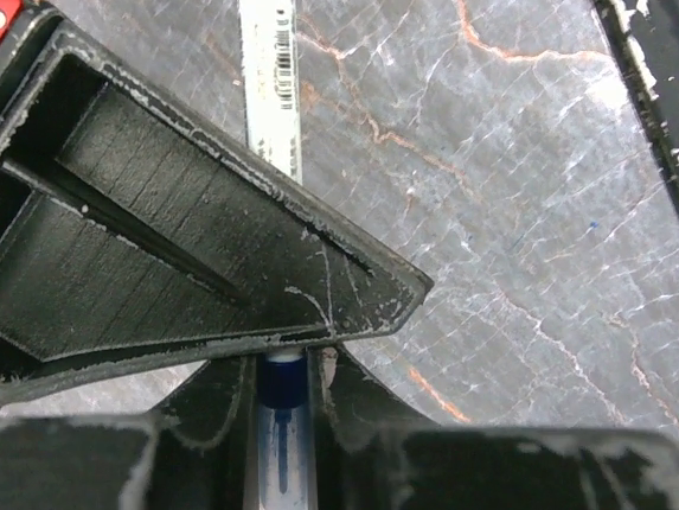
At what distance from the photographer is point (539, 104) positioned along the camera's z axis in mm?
254

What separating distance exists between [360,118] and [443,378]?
6.88 inches

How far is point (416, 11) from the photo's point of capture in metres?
0.250

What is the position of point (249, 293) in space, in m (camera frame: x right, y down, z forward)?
(-0.018, 0.008, 0.102)

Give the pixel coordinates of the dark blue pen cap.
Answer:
(282, 384)

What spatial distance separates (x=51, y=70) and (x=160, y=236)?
0.111ft

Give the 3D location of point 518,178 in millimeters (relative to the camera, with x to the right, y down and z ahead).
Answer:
(91, -39, 272)

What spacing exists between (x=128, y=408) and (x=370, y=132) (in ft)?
1.125

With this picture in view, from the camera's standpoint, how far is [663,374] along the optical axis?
296mm

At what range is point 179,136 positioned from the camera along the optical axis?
0.302ft

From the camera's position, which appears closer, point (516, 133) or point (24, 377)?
point (24, 377)

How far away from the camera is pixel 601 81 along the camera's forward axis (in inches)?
9.56

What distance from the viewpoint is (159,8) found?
284 millimetres

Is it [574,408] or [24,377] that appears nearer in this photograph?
[24,377]

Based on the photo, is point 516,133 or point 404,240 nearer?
point 516,133

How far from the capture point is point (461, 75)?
257mm

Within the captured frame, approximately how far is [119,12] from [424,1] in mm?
178

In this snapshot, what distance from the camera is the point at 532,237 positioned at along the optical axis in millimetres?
283
